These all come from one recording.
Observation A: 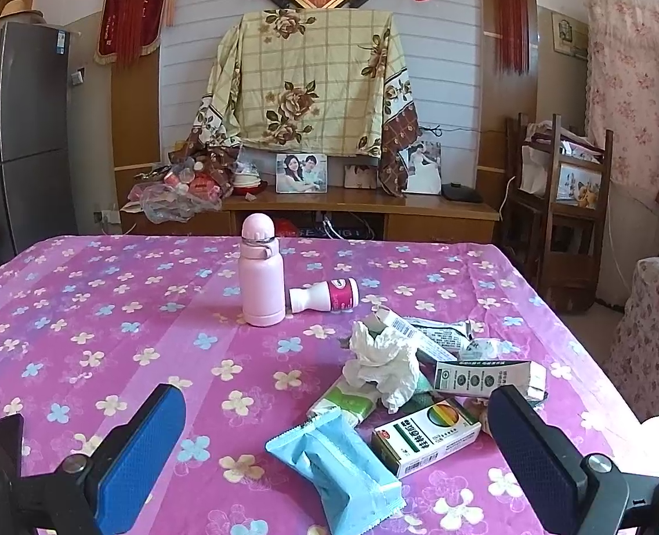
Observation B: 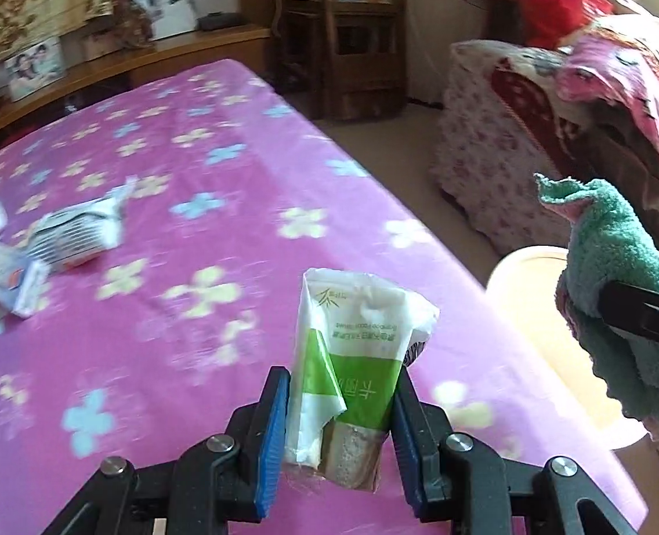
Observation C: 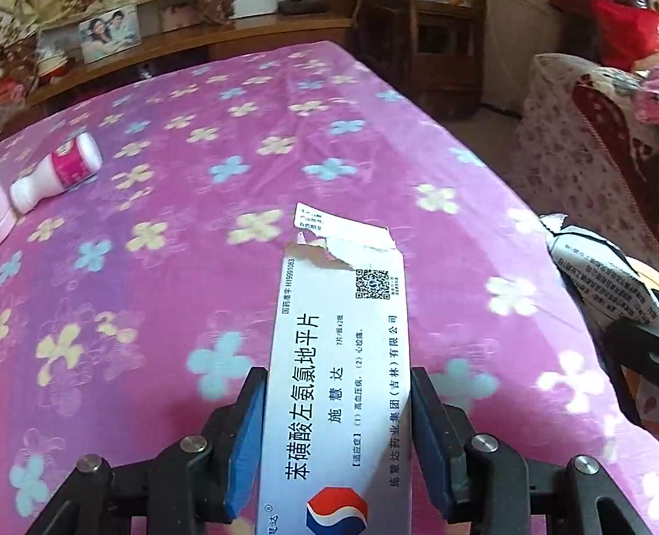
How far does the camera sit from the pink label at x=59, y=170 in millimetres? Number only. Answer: 282
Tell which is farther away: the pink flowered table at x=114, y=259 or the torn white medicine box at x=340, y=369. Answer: pink flowered table
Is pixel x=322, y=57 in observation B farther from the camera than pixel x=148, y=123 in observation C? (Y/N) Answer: Y.
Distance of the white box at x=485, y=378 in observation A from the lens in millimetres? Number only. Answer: 325
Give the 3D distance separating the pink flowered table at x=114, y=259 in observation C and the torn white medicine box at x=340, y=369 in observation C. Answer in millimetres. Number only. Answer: 219
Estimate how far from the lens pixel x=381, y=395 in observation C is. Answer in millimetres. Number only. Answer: 103
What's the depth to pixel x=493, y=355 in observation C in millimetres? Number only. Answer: 188
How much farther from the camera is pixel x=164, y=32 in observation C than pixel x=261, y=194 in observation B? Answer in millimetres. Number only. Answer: 864
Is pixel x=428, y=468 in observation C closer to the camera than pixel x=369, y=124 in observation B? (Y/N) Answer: Y.
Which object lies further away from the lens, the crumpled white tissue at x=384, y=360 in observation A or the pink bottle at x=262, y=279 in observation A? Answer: pink bottle
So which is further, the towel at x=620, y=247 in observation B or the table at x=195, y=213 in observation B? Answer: table
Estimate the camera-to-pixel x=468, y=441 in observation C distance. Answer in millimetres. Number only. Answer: 75
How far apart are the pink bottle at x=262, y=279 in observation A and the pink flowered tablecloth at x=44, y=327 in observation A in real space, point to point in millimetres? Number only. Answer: 436
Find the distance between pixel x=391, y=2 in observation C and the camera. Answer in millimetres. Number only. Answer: 1108
